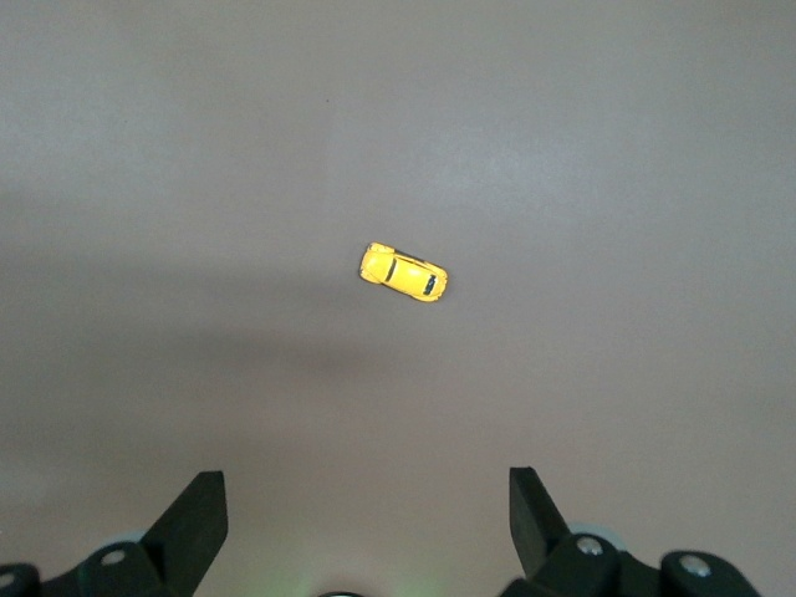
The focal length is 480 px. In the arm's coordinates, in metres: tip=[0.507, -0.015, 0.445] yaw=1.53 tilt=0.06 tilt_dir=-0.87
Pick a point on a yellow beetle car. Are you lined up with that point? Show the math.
Yellow beetle car: at (407, 274)
Spot straight below the gripper: (404, 294)
Gap right in the image ≈ 0.003 m
Gap up in the image ≈ 0.026 m
Image right, in the arm's axes = (cos(yaw), sin(yaw)) = (cos(1.53), sin(1.53)) = (0.041, 0.999)
Image up, in the arm's axes = (-sin(yaw), cos(yaw)) = (-0.999, 0.041)
Move = gap right × image right + gap up × image up = 0.003 × (0.041, 0.999) + 0.026 × (-0.999, 0.041) = (-0.026, 0.004) m
Target = tip + move = (0.507, -0.015) + (-0.026, 0.004) = (0.481, -0.011) m
Length of the move = √((-0.026)² + 0.004²) = 0.026 m
Lined up (within 0.02 m)? 0.026 ≥ 0.02, so no
